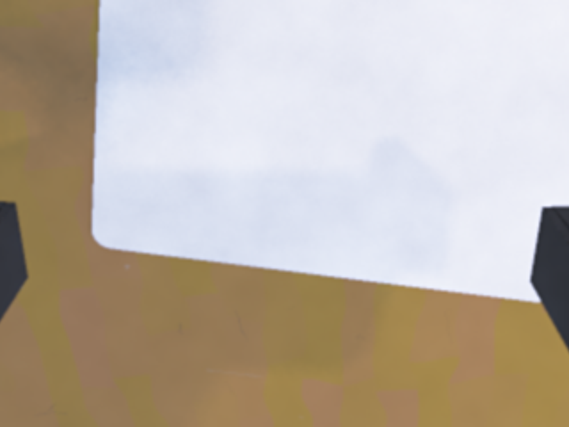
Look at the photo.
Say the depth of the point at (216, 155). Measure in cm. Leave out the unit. 27
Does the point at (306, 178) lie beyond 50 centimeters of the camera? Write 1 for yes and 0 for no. 0
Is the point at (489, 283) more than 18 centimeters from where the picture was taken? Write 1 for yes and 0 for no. 1
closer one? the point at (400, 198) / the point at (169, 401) point at (400, 198)
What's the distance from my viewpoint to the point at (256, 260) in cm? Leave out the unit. 30
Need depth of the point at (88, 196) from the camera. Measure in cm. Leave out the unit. 28
